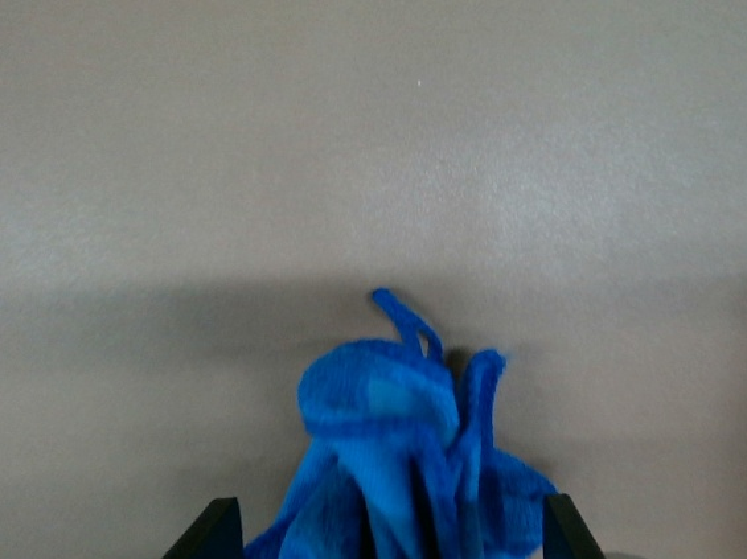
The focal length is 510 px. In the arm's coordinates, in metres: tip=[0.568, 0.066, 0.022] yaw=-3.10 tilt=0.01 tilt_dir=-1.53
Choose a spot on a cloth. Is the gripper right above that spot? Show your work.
Cloth: at (406, 529)
Going straight down, the gripper lands at: (392, 505)
Gap right in the image ≈ 0.005 m
Gap up in the image ≈ 0.004 m
Image right, in the arm's axes = (cos(yaw), sin(yaw)) = (cos(-3.10), sin(-3.10)) = (-0.999, -0.042)
Image up, in the arm's axes = (-sin(yaw), cos(yaw)) = (0.042, -0.999)
Move = gap right × image right + gap up × image up = 0.005 × (-0.999, -0.042) + 0.004 × (0.042, -0.999) = (-0.005, -0.004) m
Target = tip + move = (0.568, 0.066) + (-0.005, -0.004) = (0.563, 0.062) m
Length of the move = √((-0.005)² + (-0.004)²) = 0.006 m
Lined up (within 0.02 m)? 0.006 < 0.02, so yes
